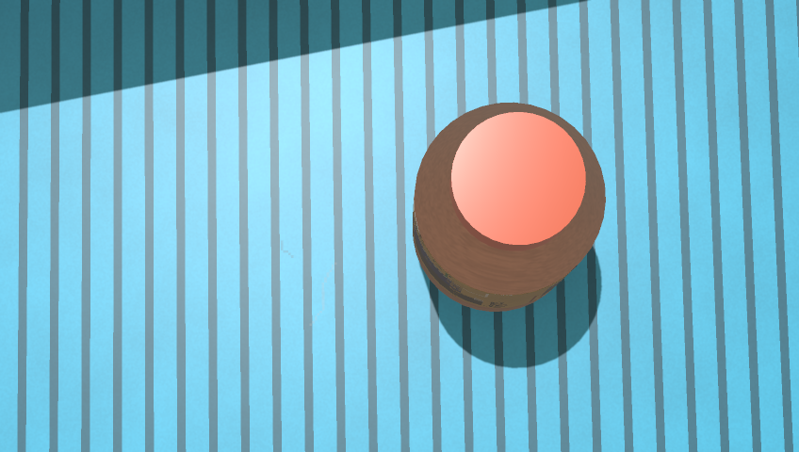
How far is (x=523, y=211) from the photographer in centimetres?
39.4

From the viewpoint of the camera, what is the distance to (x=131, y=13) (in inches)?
19.68

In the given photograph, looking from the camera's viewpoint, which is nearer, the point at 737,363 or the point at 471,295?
the point at 471,295

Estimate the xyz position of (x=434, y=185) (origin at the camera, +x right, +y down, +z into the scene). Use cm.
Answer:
(0.8, -1.0, 41.6)

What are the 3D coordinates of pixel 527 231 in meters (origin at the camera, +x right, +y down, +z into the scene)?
(0.028, 0.001, 0.394)

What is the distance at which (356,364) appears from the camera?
0.488 metres

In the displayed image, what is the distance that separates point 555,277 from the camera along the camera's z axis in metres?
0.421

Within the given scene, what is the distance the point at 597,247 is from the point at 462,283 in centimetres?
7.1

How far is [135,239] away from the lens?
0.492m

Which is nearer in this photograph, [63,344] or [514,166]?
[514,166]

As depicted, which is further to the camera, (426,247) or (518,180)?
(426,247)

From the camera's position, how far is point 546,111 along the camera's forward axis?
42.6 cm

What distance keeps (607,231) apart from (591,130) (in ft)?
0.094

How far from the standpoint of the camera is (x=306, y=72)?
49.8cm

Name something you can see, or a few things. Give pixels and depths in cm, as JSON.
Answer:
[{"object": "bottle", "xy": [506, 205], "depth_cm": 39.4}]

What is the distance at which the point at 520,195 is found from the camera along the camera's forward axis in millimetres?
395

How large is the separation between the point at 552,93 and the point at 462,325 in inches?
2.75
